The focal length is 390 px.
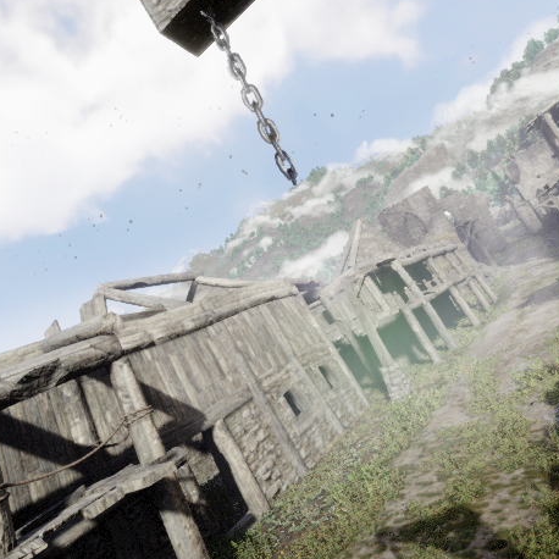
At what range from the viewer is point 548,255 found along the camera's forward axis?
3548cm

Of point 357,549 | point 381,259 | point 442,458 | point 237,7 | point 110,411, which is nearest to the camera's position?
point 237,7

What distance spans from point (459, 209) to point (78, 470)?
6181cm

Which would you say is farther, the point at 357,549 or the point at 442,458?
the point at 442,458

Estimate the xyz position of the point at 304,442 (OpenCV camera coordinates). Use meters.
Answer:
(0.75, 4.84, 12.41)

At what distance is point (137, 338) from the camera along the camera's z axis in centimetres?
1021

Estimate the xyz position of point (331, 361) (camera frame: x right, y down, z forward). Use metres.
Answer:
(2.00, 3.11, 15.53)

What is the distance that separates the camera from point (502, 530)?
5.41m

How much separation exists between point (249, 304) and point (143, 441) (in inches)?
291

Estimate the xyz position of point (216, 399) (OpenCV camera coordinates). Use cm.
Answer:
(-171, 320, 1104)

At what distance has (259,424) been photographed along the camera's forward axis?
1157 cm

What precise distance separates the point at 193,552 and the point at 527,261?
1591 inches

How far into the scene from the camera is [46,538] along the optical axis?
5.42 metres

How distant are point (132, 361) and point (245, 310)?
4.63 metres

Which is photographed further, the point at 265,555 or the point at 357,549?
the point at 265,555

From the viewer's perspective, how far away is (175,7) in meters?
1.16

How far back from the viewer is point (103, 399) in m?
8.93

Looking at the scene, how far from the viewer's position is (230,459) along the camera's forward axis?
34.3 ft

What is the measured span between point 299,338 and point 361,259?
33.9 feet

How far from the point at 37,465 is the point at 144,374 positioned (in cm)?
283

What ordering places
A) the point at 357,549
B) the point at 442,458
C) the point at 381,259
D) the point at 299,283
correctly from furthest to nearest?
the point at 381,259, the point at 299,283, the point at 442,458, the point at 357,549

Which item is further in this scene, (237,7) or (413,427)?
(413,427)

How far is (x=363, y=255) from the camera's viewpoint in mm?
24043
